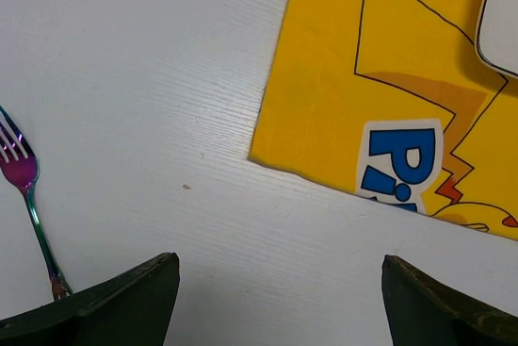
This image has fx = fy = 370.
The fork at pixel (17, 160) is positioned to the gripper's left.
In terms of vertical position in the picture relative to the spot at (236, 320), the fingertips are further up.
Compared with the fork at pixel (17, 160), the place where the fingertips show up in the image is lower.
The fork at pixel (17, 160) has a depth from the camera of 28.7 cm.
